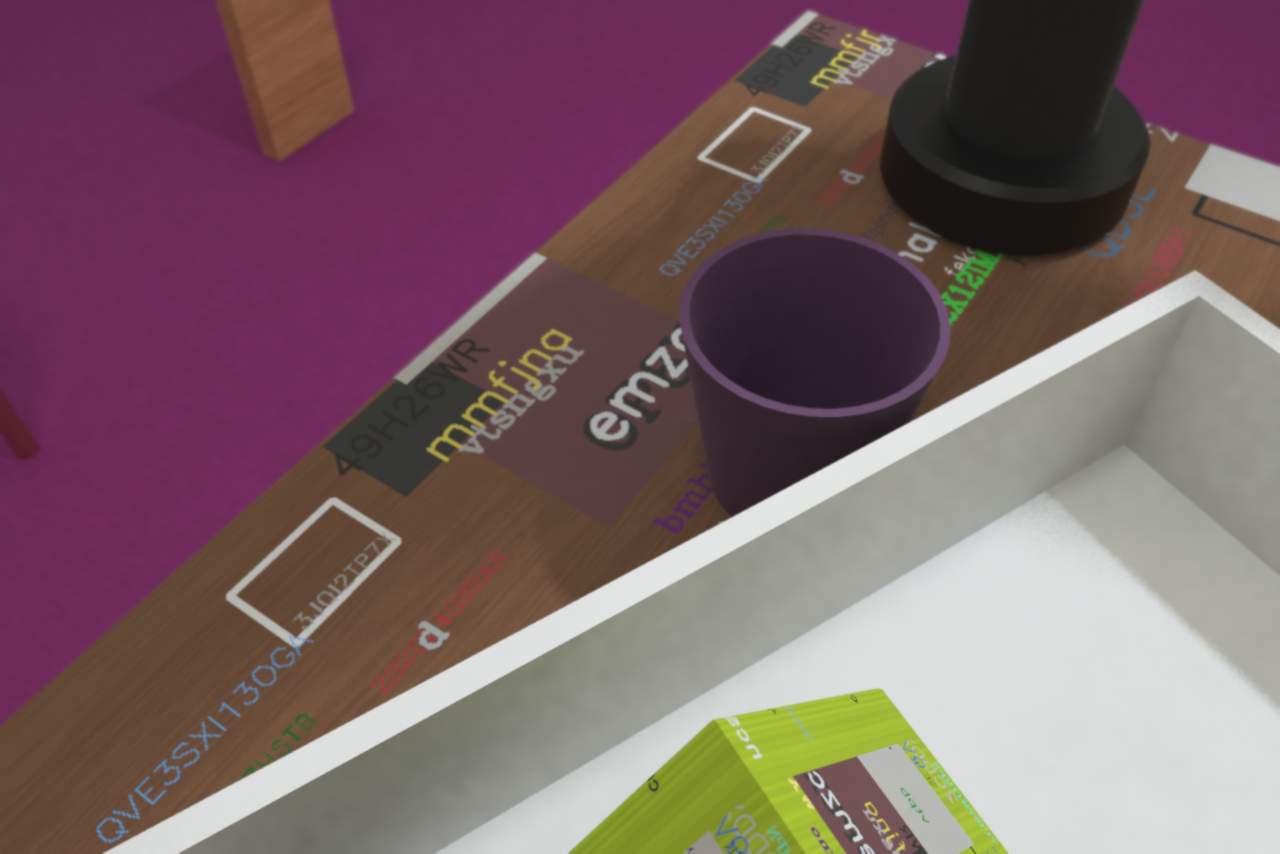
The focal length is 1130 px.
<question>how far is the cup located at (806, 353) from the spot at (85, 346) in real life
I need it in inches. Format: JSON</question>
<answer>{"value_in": 55.6}</answer>
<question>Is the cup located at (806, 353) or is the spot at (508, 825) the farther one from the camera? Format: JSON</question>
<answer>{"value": "cup located at (806, 353)"}</answer>
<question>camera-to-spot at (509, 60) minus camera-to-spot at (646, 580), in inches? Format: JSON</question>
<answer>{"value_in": 67.7}</answer>
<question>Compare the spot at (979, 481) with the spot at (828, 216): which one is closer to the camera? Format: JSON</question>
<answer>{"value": "spot at (979, 481)"}</answer>
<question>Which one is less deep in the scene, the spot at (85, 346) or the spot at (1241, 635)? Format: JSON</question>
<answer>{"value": "spot at (1241, 635)"}</answer>
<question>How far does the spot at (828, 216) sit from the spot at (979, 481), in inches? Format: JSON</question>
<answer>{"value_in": 7.1}</answer>
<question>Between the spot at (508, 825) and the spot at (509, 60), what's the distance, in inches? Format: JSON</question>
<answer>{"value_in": 73.2}</answer>
